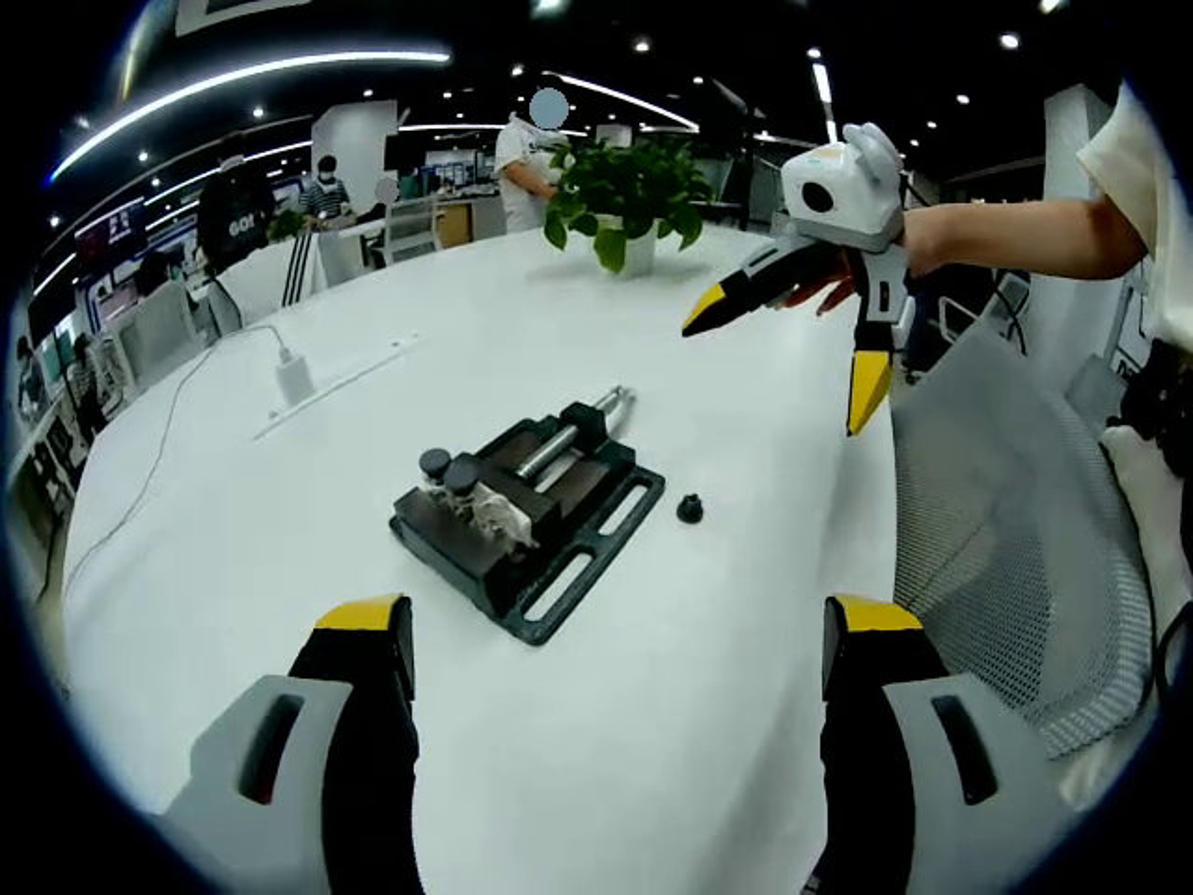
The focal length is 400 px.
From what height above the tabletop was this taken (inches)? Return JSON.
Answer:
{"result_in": 7.8}
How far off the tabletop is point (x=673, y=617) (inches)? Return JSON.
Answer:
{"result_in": 0.0}
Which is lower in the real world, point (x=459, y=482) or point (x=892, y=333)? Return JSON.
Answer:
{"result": "point (x=459, y=482)"}
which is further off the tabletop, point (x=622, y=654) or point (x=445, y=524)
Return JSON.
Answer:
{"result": "point (x=445, y=524)"}
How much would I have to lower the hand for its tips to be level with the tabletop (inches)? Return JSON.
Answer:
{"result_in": 3.2}
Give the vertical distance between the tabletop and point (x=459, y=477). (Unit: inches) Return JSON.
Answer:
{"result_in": 2.4}
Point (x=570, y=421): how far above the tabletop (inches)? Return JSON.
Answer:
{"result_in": 1.6}
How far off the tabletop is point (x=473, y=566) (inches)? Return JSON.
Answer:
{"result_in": 1.7}
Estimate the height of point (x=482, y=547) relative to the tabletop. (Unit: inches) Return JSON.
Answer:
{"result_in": 1.7}
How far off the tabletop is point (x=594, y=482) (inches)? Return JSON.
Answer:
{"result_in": 1.0}
